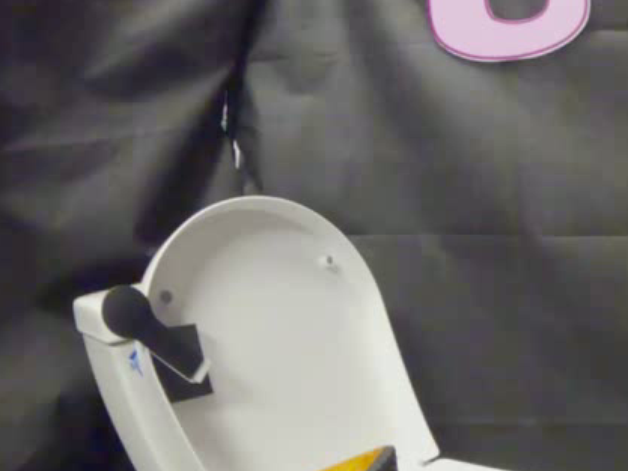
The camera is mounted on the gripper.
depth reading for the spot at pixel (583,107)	24.3in
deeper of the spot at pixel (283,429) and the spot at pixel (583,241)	the spot at pixel (583,241)
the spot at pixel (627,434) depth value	24.1in
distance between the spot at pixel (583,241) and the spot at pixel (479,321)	8.6in
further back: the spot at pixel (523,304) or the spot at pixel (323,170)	the spot at pixel (323,170)
